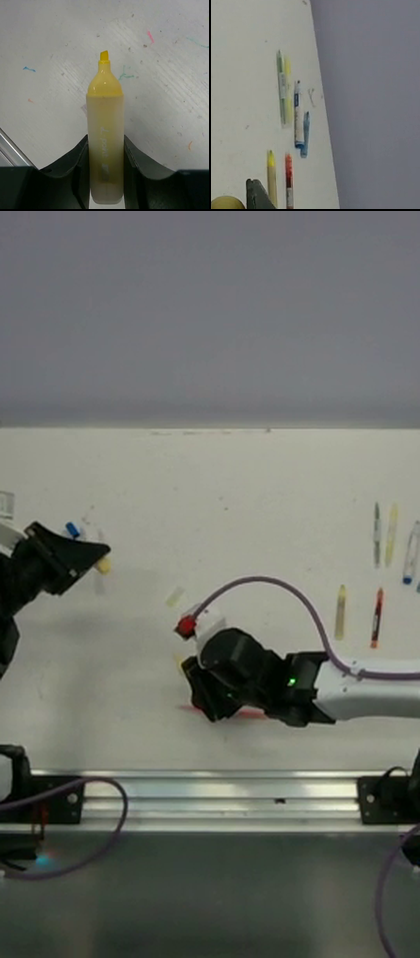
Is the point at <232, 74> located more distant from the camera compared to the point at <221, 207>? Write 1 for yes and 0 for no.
1
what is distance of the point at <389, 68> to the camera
Approx. 89.7 cm
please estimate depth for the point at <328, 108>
Approx. 93.5 cm
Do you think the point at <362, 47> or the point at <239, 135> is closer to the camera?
The point at <239, 135>
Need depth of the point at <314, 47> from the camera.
Approx. 88.6 cm
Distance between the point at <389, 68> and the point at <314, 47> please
Approx. 18.0 cm
